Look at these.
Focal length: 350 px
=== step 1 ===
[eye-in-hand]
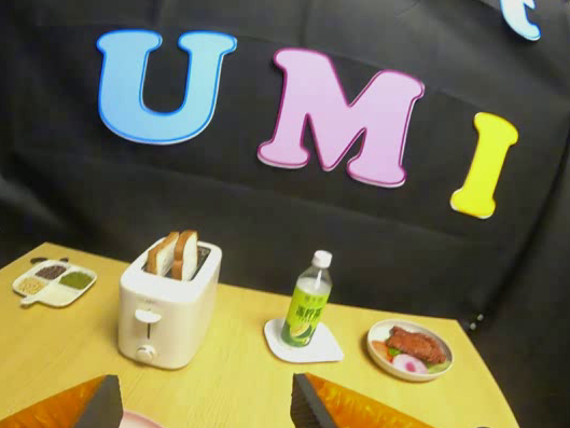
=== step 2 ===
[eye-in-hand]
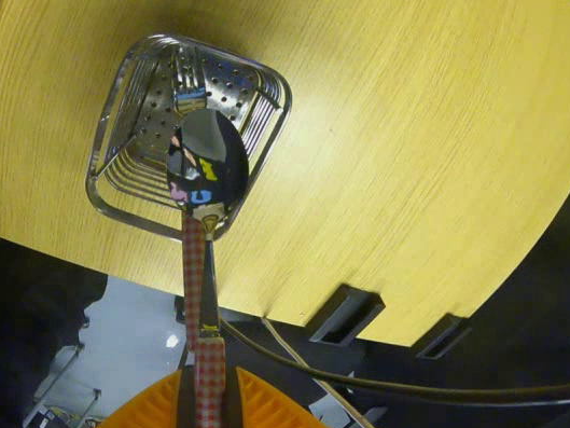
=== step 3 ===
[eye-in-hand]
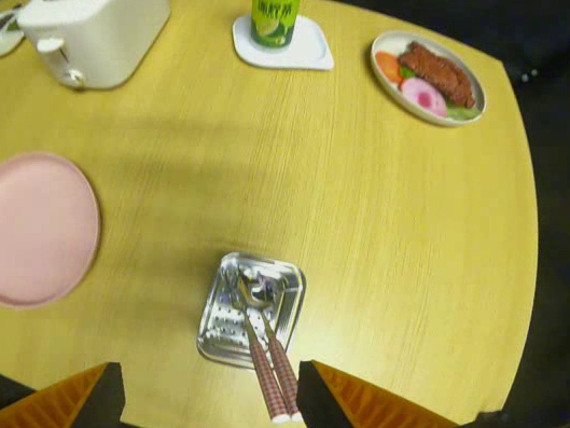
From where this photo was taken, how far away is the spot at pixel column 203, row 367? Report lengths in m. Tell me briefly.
0.334 m, roughly.
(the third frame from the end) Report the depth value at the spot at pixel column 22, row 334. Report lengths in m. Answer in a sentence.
I'd say 0.459 m.
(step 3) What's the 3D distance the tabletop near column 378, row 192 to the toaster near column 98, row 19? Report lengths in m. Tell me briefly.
~0.396 m
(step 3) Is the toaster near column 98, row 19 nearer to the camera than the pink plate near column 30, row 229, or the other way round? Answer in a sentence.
That would be the toaster.
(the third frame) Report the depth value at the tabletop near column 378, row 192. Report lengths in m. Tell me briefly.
Looks like 0.421 m.
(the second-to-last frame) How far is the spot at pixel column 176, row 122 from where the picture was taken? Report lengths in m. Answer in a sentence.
The spot at pixel column 176, row 122 sits about 0.234 m away.
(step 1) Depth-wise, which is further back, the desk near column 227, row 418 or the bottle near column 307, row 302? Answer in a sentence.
The more distant is the bottle.
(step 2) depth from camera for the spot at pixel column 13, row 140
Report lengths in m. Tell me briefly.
About 0.216 m from the camera.
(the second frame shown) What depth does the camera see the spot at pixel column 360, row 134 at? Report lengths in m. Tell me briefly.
Around 0.260 m.
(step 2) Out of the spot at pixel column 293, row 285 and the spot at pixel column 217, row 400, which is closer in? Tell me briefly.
The spot at pixel column 217, row 400.
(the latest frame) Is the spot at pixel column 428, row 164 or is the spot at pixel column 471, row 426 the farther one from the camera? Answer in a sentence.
The spot at pixel column 428, row 164 sits farther back.
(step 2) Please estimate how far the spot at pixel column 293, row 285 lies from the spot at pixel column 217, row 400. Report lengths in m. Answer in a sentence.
They're about 0.222 m apart.
